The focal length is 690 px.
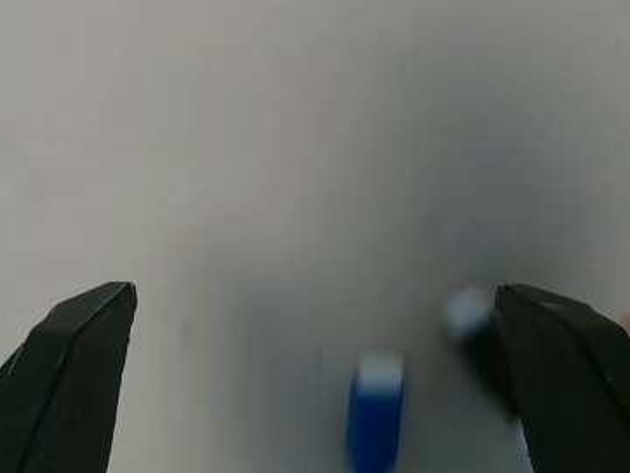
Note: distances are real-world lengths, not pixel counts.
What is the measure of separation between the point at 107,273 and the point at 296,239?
0.050 meters

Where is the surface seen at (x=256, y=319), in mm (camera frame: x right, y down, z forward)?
(-15, 22, 182)

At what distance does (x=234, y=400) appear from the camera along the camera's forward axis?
0.599ft

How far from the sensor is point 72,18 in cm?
16.7

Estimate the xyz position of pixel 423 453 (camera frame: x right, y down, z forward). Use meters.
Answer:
(0.030, 0.060, 0.193)

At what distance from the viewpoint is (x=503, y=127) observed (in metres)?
0.189

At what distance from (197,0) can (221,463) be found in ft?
0.401

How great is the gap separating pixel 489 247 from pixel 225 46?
8.9cm

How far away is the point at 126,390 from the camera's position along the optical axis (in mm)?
177

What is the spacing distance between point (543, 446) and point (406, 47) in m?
0.112

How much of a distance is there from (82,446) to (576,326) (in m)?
0.073

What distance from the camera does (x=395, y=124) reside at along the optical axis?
7.24 inches

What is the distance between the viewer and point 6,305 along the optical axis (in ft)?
0.557

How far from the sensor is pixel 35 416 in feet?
0.262

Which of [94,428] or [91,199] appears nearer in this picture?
[94,428]

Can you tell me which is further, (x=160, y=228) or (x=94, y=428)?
(x=160, y=228)

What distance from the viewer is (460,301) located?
0.191 m

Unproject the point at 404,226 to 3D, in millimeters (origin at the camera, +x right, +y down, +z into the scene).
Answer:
(24, -3, 187)

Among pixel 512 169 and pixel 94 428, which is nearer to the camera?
pixel 94 428

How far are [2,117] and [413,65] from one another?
106mm

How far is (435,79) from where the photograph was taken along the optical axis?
0.606 feet
